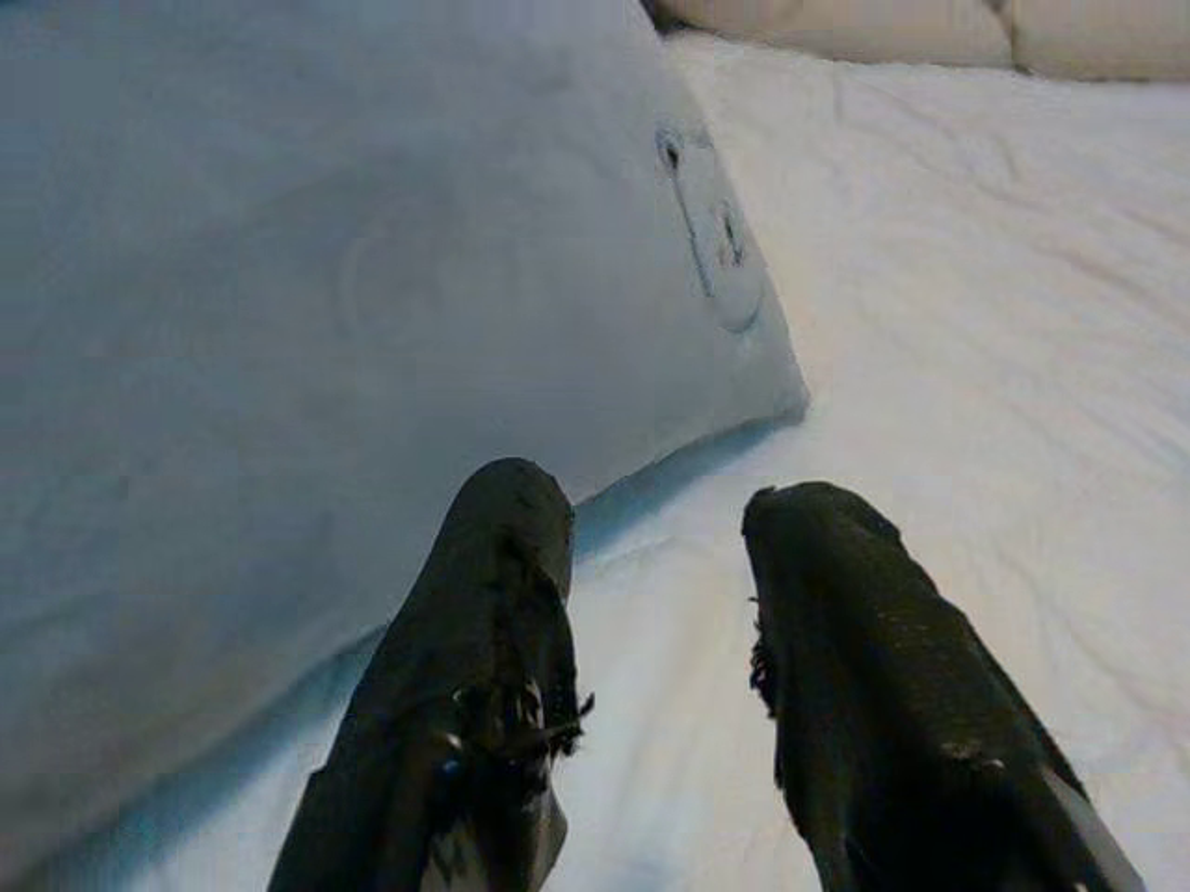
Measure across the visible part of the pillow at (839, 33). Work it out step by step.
True size ≈ 34.1 cm
Endpoints: (726, 33), (1006, 33)
Size in the image = 1006 - 726 = 280 px
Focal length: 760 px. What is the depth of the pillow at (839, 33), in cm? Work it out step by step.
Distance from the camera = focal length · true size / size in the image = 760 · 34.1 / 280 = 92.6 cm
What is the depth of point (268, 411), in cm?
19.4
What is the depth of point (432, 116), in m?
0.216
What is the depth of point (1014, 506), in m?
0.328
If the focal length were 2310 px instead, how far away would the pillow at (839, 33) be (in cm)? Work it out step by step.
Distance from the camera = focal length · true size / size in the image = 2310 · 34.1 / 280 = 281.3 cm
